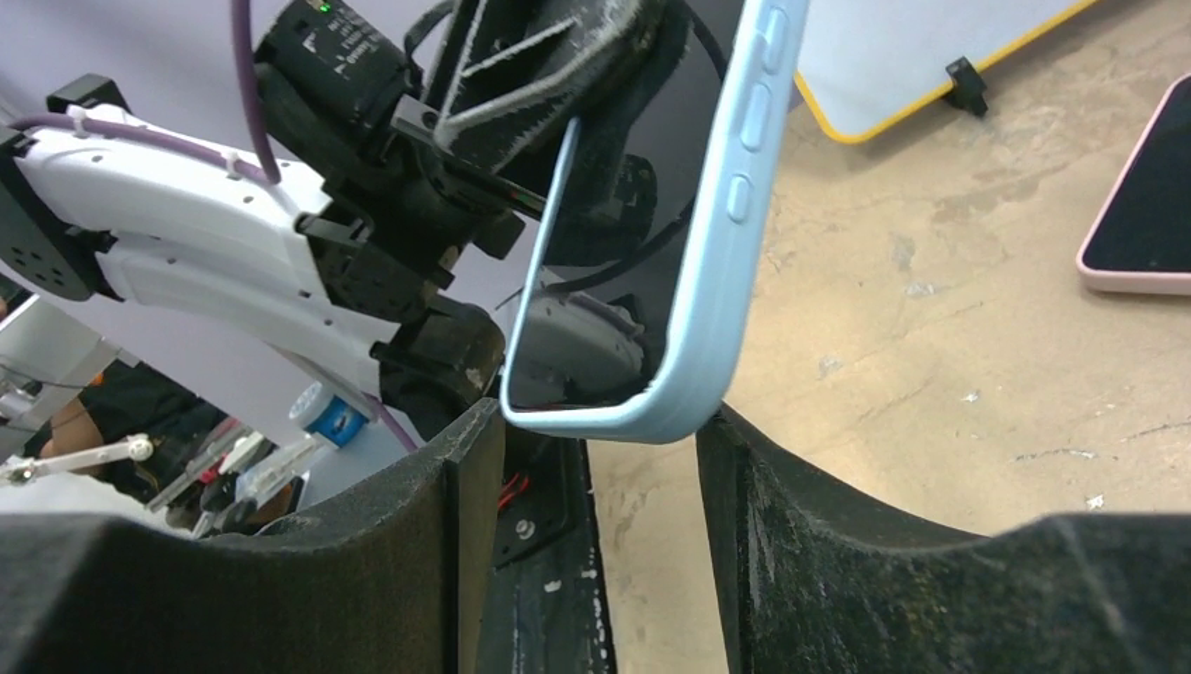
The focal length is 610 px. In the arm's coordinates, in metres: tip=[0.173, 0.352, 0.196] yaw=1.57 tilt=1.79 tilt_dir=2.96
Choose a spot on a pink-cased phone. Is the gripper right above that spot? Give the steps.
Pink-cased phone: pixel (1110, 281)
Where the gripper would land: below the picture
Offset right in the picture ~ 0.163 m
Offset up in the picture ~ 0.128 m
Picture right, in the arm's axes = (cos(yaw), sin(yaw)) = (cos(1.57), sin(1.57)) = (0.001, 1.000)
Picture up, in the arm's axes = (-sin(yaw), cos(yaw)) = (-1.000, 0.001)
Move = offset right * picture right + offset up * picture up = 0.163 * (0.001, 1.000) + 0.128 * (-1.000, 0.001) = (-0.128, 0.163) m
Goal = tip + move = (0.173, 0.352) + (-0.128, 0.163) = (0.045, 0.515) m
Length of the move = sqrt((-0.128)**2 + 0.163**2) = 0.207 m
Lined up (within 0.02 m)? 0.207 >= 0.02, so no
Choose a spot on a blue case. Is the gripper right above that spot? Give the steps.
Blue case: pixel (672, 407)
Where the gripper would land: below the picture
Offset right in the picture ~ 0.033 m
Offset up in the picture ~ -0.047 m (measured parallel to the ground, though from here the point appears above the landing spot)
Picture right, in the arm's axes = (cos(yaw), sin(yaw)) = (cos(1.57), sin(1.57)) = (0.001, 1.000)
Picture up, in the arm's axes = (-sin(yaw), cos(yaw)) = (-1.000, 0.001)
Move = offset right * picture right + offset up * picture up = 0.033 * (0.001, 1.000) + (-0.047) * (-1.000, 0.001) = (0.047, 0.033) m
Goal = tip + move = (0.173, 0.352) + (0.047, 0.033) = (0.220, 0.385) m
Length of the move = sqrt(0.047**2 + 0.033**2) = 0.057 m
Lined up (within 0.02 m)? 0.057 >= 0.02, so no
